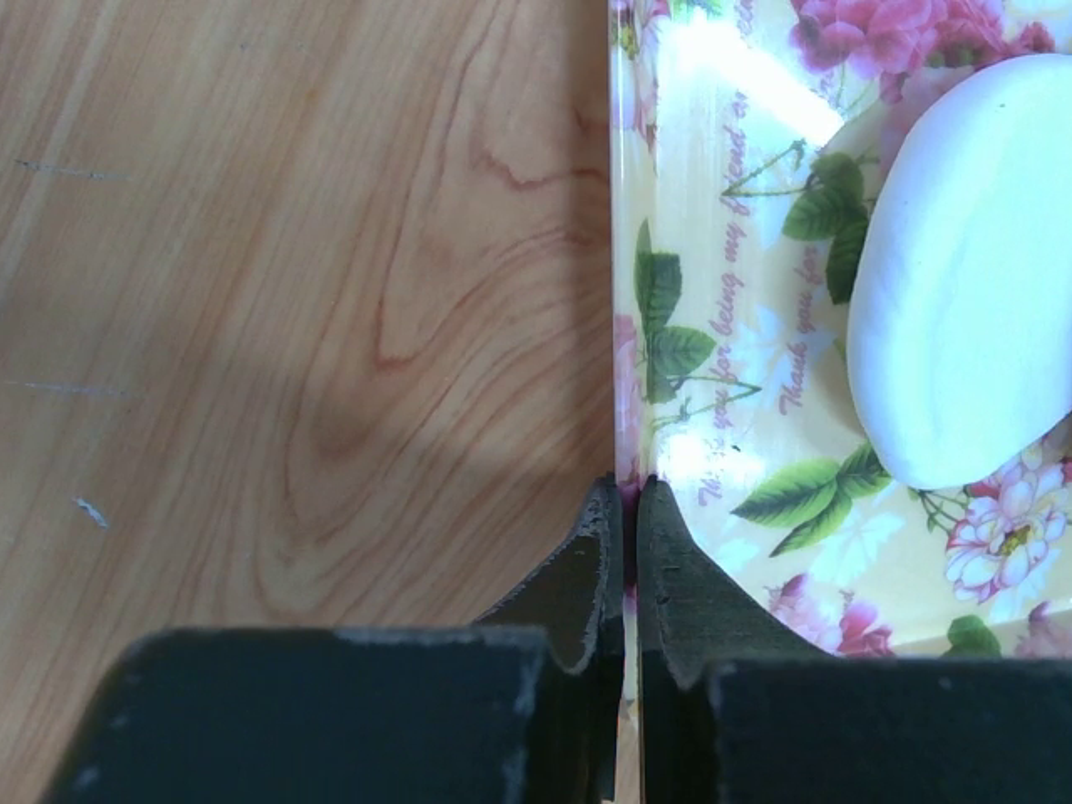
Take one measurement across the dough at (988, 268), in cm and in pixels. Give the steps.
Physical size ≈ 8.5 cm
Edges: (943, 487), (1033, 56)
Size in the image = sqrt((1033 - 943)^2 + (487 - 56)^2) = 440 px
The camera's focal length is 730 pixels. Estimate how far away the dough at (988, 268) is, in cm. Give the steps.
Depth = focal length * physical size / size in the image = 730 * 8.5 / 440 = 14.1 cm
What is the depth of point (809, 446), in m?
0.159
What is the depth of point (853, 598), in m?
0.177
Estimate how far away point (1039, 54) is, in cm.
13.6
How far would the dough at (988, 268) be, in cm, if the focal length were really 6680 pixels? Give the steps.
Depth = focal length * physical size / size in the image = 6680 * 8.5 / 440 = 129.0 cm
